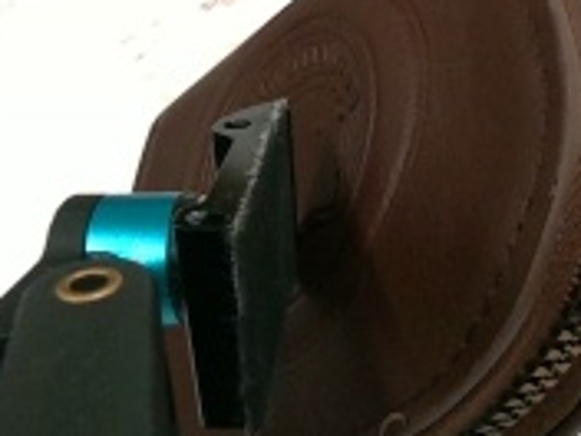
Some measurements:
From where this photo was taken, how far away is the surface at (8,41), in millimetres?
about 246 millimetres
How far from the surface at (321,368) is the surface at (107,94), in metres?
about 0.138 metres
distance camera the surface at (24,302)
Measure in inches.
about 2.9 inches
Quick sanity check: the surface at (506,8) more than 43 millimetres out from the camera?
yes
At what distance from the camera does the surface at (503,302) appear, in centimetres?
about 8.6 centimetres
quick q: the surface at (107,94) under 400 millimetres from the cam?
yes
